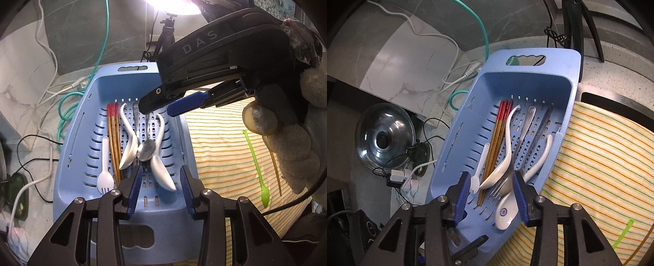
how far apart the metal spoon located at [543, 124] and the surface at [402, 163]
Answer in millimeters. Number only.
558
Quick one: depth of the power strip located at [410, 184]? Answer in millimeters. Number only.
392
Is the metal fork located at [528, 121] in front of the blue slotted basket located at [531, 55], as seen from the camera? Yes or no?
No
